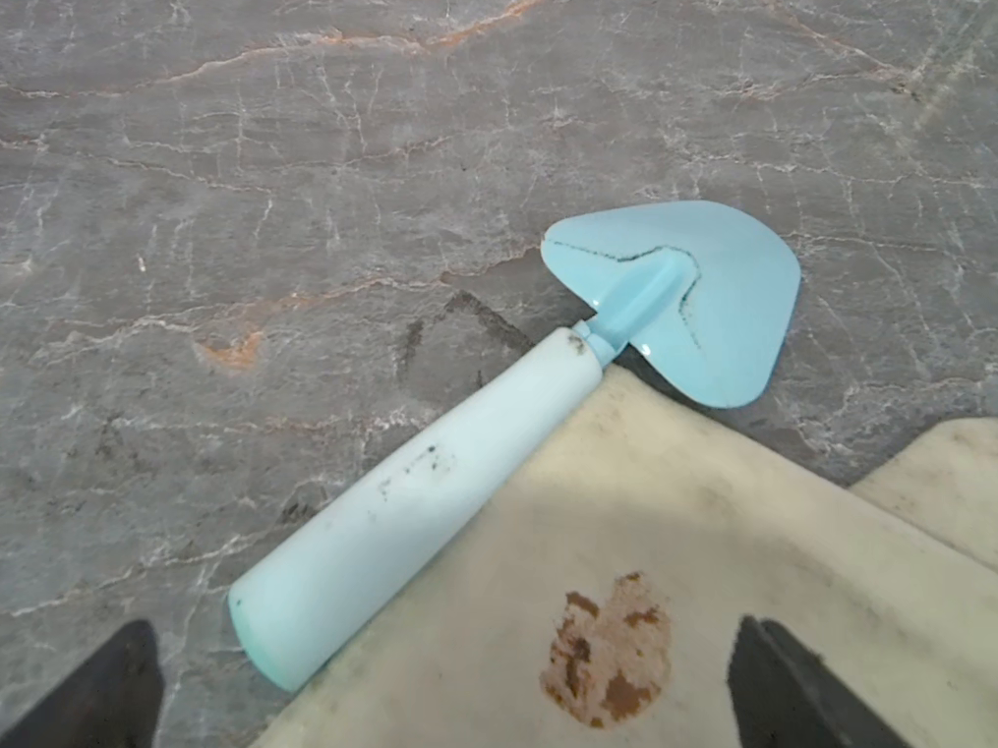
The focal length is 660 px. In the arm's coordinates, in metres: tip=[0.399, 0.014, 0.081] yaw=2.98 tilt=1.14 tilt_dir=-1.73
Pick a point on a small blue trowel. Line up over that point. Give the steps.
Small blue trowel: at (517, 431)
Spot straight below the gripper: (449, 727)
Gap right in the image ≈ 0.017 m
Gap up in the image ≈ 0.056 m
Image right, in the arm's axes = (cos(yaw), sin(yaw)) = (cos(2.98), sin(2.98)) = (-0.987, 0.161)
Image up, in the arm's axes = (-sin(yaw), cos(yaw)) = (-0.161, -0.987)
Move = gap right × image right + gap up × image up = 0.017 × (-0.987, 0.161) + 0.056 × (-0.161, -0.987) = (-0.026, -0.053) m
Target = tip + move = (0.399, 0.014) + (-0.026, -0.053) = (0.373, -0.039) m
Distance to move = √((-0.026)² + (-0.053)²) = 0.059 m
Already lined up (within 0.02 m)? 0.059 ≥ 0.02, so no
